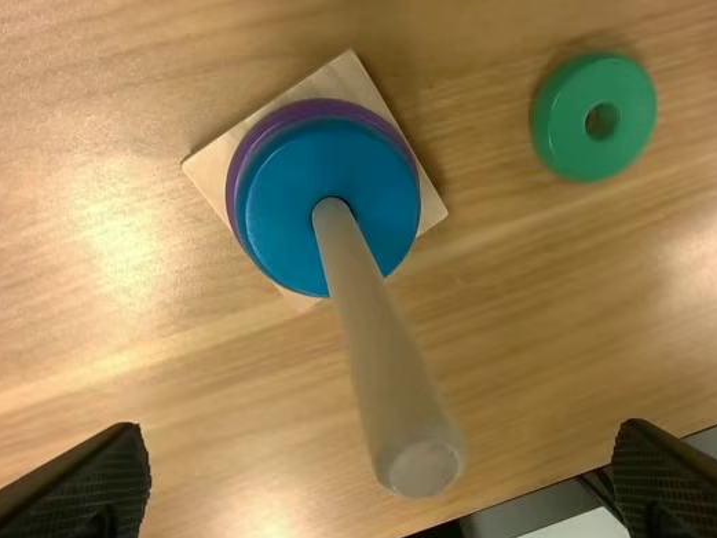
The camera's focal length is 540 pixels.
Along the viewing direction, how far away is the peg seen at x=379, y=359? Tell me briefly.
Approximately 9.4 cm.
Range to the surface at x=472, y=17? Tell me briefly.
23.2 cm, roughly.
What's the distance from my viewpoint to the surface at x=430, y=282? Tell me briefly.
27.8 cm.
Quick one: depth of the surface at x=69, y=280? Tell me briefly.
Approximately 24.8 cm.
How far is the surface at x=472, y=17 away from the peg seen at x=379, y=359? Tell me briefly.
Somewhere around 19.1 cm.
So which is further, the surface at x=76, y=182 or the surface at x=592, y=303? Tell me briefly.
The surface at x=592, y=303.
